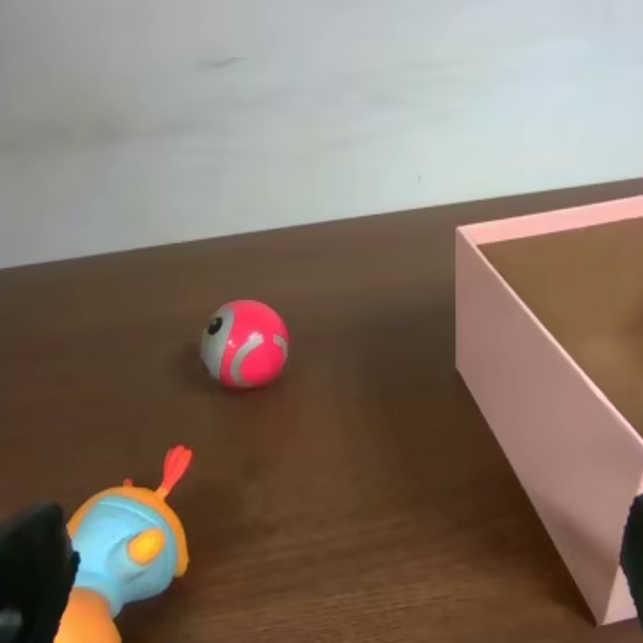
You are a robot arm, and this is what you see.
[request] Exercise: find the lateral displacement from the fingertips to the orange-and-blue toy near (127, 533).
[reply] 0.097 m to the left
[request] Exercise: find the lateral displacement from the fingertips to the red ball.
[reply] 0.070 m to the left
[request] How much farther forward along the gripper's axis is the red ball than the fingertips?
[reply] Approx. 0.266 m
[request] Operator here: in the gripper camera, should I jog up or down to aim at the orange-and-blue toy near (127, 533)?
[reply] Down
